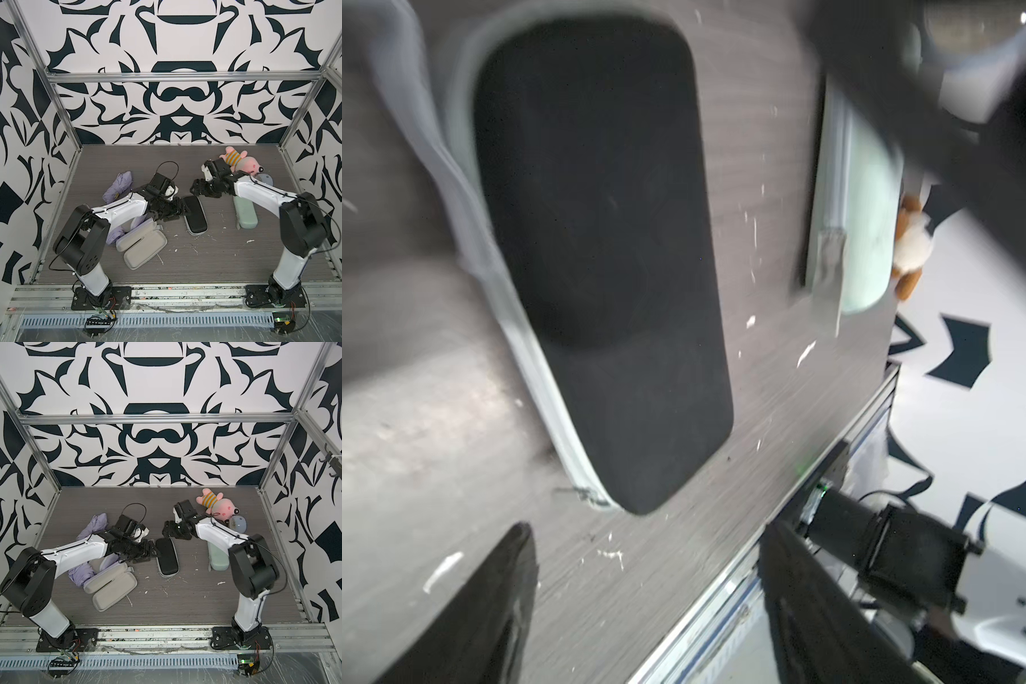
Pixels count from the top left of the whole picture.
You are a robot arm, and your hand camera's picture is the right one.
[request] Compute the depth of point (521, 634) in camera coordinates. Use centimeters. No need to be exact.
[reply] Around 8 centimeters
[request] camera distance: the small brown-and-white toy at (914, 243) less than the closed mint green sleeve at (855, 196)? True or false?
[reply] False
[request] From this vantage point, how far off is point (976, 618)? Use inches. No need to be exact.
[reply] Around 13 inches
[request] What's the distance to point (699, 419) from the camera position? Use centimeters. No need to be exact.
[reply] Around 18 centimeters
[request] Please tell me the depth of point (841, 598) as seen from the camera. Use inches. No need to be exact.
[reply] Around 3 inches
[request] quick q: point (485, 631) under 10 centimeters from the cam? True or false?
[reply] True
